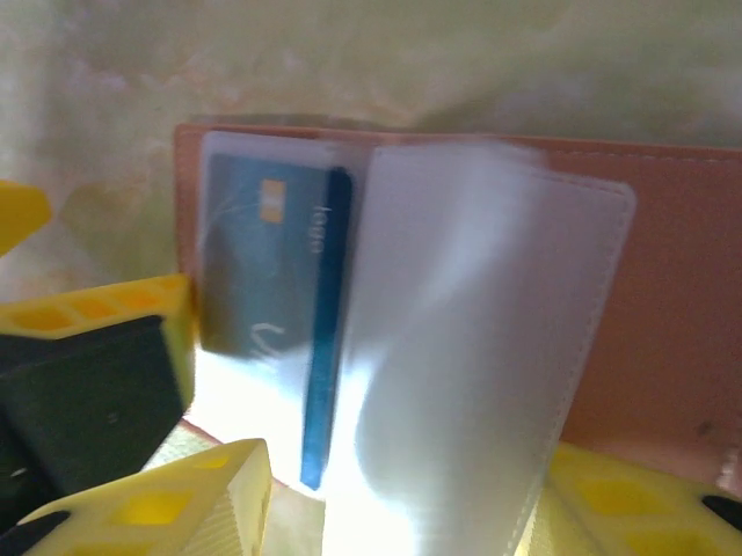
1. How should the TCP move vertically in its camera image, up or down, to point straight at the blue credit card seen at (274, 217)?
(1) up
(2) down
(1)
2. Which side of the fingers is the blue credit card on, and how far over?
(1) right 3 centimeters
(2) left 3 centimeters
(2)
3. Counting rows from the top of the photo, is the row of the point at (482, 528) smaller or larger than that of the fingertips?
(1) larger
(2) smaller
(1)
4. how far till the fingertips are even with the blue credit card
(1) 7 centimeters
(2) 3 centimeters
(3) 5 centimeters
(3)
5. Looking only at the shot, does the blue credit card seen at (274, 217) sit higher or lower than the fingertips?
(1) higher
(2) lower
(1)
